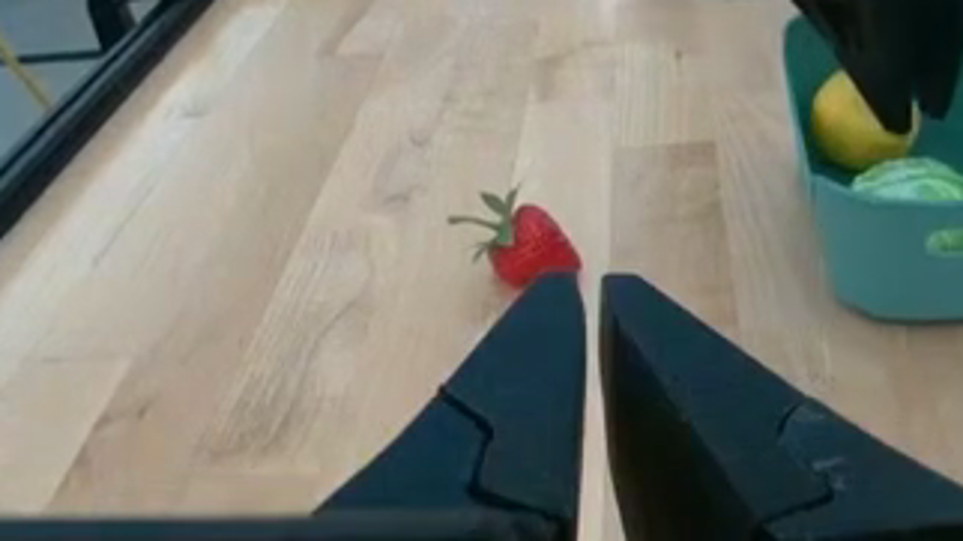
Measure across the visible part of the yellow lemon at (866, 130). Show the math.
Real size ≈ 4.1 cm
Endpoints: (814, 105), (908, 150)
Apparent size = √((908 − 814)² + (150 − 105)²) = 104 px
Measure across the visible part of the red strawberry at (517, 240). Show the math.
Real size ≈ 2.8 cm
Endpoints: (490, 261), (547, 218)
Apparent size = √((547 − 490)² + (261 − 218)²) = 71 px
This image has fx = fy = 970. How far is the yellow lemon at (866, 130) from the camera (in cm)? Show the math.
Depth = focal length × real size ÷ apparent size = 970 × 4.1 ÷ 104 = 38.2 cm
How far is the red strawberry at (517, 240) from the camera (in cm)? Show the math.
Depth = focal length × real size ÷ apparent size = 970 × 2.8 ÷ 71 = 38.3 cm
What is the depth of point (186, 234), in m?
0.453
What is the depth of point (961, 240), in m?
0.308
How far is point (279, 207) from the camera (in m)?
0.462
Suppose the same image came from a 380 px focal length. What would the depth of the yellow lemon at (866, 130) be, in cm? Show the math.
Depth = focal length × real size ÷ apparent size = 380 × 4.1 ÷ 104 = 15.0 cm
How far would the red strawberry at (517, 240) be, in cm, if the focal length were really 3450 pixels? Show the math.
Depth = focal length × real size ÷ apparent size = 3450 × 2.8 ÷ 71 = 136.1 cm
